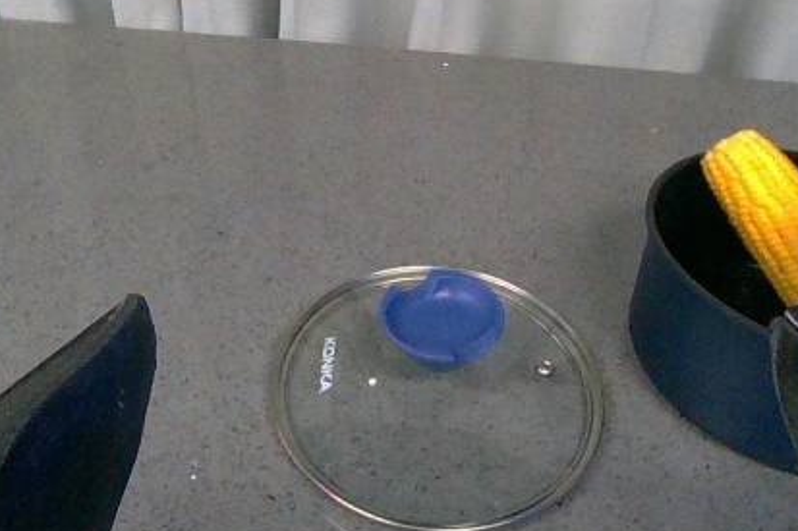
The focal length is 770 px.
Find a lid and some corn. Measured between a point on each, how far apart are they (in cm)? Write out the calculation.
Lid: at (435, 400), depth ≈ 39.2 cm
Corn: at (779, 211), depth ≈ 36.7 cm
Difference in the image plane ≈ 19.0 cm
Depth difference = 39.2 - 36.7 = 2.5 cm
Straight-line distance = sqrt(difference in the image plane^2 + depth difference^2) = sqrt(19.0^2 + 2.5^2) = 19.2 cm
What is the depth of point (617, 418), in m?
0.387
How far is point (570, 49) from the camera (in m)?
0.746
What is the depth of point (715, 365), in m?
0.355
